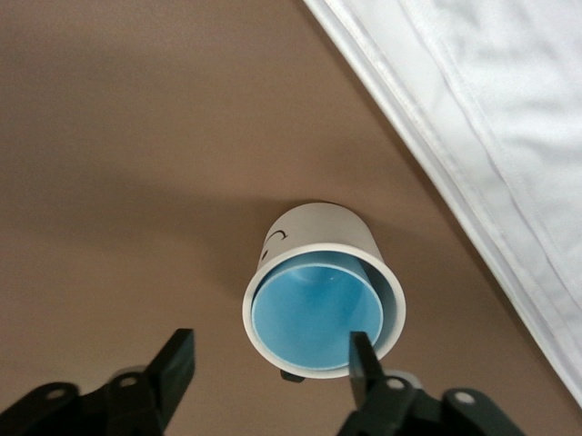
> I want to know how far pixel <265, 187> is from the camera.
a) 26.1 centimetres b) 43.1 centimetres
a
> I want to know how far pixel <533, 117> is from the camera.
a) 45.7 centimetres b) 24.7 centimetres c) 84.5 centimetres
b
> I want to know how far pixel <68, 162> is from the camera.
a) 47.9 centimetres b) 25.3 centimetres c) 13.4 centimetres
b
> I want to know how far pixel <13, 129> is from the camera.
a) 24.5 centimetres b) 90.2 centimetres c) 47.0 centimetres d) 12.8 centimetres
a
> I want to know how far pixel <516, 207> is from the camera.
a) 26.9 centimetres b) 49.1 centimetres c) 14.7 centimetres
a
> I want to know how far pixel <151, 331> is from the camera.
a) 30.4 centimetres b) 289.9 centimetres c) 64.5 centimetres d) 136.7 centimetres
a
